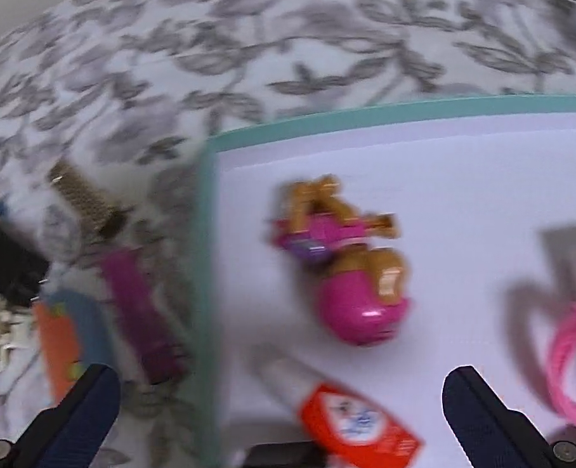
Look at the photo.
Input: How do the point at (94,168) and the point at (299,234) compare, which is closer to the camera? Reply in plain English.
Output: The point at (299,234).
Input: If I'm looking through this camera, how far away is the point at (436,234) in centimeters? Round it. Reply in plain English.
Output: Maybe 19 centimetres.
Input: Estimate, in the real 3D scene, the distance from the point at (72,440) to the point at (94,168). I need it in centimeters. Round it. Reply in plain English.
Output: The distance is about 23 centimetres.
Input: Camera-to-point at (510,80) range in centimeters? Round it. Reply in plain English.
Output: Roughly 23 centimetres.
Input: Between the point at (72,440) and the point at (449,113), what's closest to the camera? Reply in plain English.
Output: The point at (72,440) is closest.
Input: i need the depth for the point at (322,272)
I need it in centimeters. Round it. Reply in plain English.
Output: The depth is 19 centimetres.
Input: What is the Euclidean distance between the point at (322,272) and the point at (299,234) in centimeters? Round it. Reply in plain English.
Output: About 2 centimetres.
